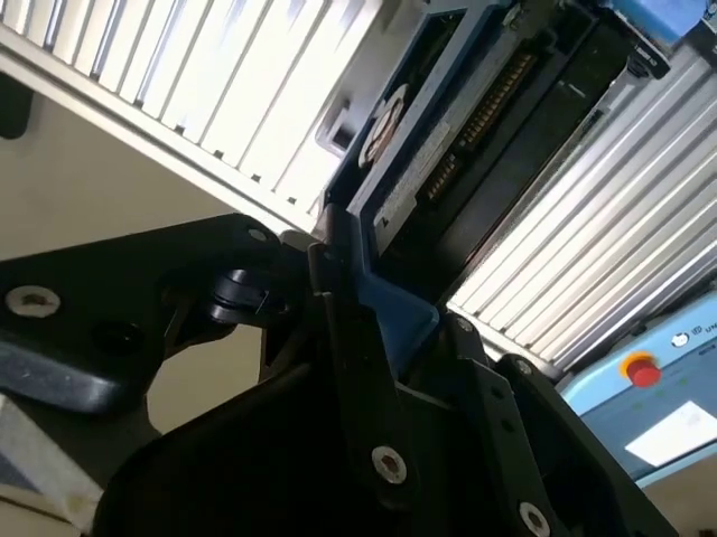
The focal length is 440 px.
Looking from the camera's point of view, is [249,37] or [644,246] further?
[644,246]

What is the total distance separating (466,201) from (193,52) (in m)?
0.35

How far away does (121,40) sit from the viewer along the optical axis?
1.223ft

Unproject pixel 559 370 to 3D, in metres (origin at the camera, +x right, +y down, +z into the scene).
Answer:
(0.243, 0.124, 0.532)

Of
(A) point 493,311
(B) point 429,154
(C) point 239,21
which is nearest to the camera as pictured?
(B) point 429,154

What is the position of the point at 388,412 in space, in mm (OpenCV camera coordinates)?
(5, 24, 73)

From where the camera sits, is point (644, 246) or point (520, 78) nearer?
point (520, 78)

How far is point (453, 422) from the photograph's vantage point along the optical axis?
8.9cm

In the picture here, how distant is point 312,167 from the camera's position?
1.380 ft

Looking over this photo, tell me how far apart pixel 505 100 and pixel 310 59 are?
302mm

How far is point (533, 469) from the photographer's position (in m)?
0.08

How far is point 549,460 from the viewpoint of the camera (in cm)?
9.6

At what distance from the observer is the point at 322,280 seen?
10.5cm

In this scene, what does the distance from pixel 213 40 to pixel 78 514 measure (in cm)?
39.5

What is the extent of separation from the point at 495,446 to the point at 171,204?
1.34 meters

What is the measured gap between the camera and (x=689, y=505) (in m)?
1.86

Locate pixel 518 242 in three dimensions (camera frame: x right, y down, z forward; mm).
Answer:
(164, -26, 453)

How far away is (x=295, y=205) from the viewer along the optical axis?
439 mm

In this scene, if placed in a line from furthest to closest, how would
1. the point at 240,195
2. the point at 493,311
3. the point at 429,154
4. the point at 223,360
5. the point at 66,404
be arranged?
1. the point at 223,360
2. the point at 493,311
3. the point at 240,195
4. the point at 429,154
5. the point at 66,404

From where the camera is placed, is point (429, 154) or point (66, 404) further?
point (429, 154)

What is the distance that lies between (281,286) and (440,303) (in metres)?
0.05

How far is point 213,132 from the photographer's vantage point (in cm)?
40.8

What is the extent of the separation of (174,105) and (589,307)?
472 mm
